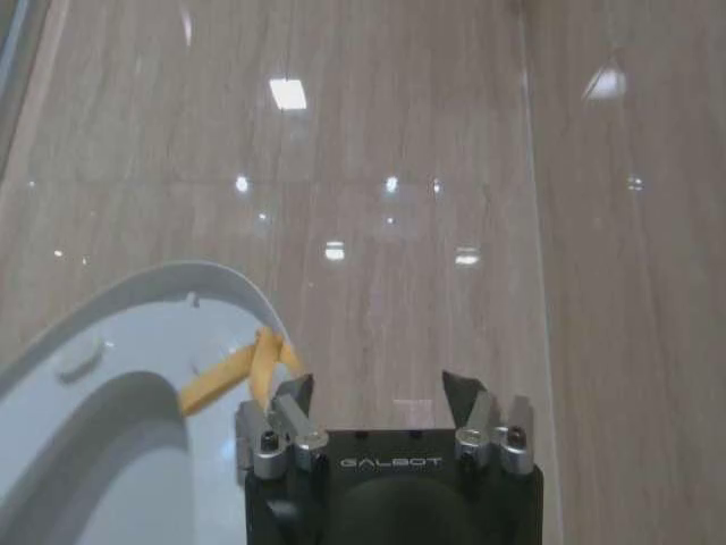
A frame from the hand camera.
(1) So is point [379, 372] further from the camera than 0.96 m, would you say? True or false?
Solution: false
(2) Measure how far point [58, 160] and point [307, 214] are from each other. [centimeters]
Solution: 58.0
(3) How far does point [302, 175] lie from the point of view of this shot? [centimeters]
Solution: 75.3
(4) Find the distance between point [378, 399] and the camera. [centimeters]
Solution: 64.5
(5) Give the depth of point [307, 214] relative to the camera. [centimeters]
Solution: 73.1
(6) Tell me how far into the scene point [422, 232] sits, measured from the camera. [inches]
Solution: 28.0
